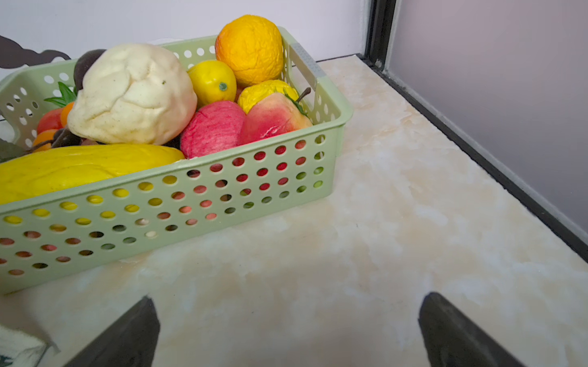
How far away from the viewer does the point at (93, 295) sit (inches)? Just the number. 7.8
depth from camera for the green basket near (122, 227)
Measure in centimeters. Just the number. 19.3
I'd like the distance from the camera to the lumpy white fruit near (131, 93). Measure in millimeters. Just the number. 180
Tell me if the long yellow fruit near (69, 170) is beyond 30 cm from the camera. No.
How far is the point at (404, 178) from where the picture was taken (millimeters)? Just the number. 256
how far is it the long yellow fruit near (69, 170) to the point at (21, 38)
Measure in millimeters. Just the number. 354
